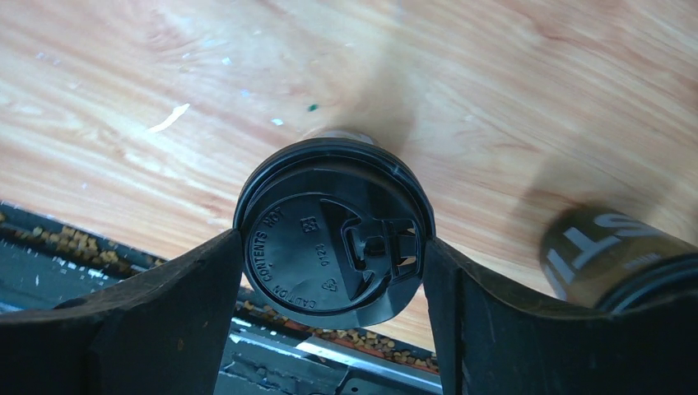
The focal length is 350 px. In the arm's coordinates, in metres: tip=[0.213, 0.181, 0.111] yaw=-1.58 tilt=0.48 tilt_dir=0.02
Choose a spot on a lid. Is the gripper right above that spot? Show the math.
Lid: pixel (335, 217)
Spot straight below the gripper: (331, 238)
Gap right in the picture ≈ 0.003 m
Gap up in the picture ≈ 0.015 m
Picture right, in the arm's axes = (cos(yaw), sin(yaw)) = (cos(-1.58), sin(-1.58)) = (-0.009, -1.000)
Picture up, in the arm's axes = (-sin(yaw), cos(yaw)) = (1.000, -0.009)
Move = gap right × picture right + gap up × picture up = 0.003 × (-0.009, -1.000) + 0.015 × (1.000, -0.009) = (0.015, -0.003) m
New position = tip + move = (0.213, 0.181) + (0.015, -0.003) = (0.228, 0.178) m
Length of the move = √(0.015² + (-0.003)²) = 0.015 m
Lined up (within 0.02 m)? 0.015 < 0.02, so yes
